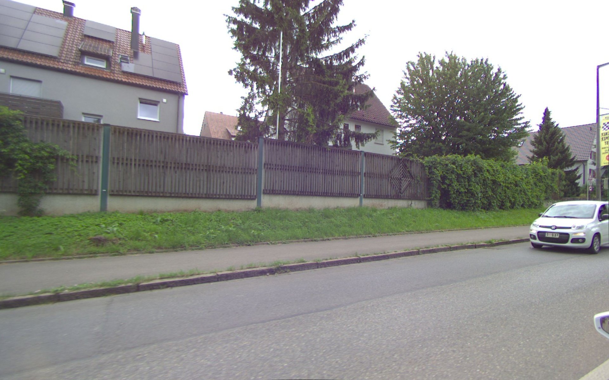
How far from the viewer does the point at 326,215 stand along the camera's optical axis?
477 inches

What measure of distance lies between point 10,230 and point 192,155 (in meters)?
4.97

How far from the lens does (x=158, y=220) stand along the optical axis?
9086mm

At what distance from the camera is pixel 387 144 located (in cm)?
3088

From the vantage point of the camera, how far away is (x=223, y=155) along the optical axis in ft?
36.6

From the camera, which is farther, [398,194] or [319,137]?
[398,194]

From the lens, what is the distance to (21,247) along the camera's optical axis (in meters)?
6.73

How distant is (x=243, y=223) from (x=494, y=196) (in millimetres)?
16141

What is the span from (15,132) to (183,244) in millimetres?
5290

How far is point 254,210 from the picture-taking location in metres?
11.3

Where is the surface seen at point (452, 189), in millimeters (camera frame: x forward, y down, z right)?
(16813, -123, 7817)

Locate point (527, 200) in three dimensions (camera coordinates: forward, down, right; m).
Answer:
(20.83, 0.53, 14.74)

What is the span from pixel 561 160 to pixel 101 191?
4998 cm

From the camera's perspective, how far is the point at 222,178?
1113cm

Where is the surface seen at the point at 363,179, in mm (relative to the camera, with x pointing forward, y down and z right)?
(14495, -586, 2607)

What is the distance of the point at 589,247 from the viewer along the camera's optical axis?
31.6 feet

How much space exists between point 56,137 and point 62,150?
38cm

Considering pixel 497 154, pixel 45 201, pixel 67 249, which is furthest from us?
pixel 497 154

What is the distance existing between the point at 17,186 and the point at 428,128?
22524 millimetres

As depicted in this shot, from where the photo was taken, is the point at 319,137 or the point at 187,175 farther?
the point at 319,137

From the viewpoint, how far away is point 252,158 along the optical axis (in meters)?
11.7

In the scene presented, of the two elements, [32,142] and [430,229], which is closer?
[32,142]

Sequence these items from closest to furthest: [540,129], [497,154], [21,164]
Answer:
[21,164] < [497,154] < [540,129]
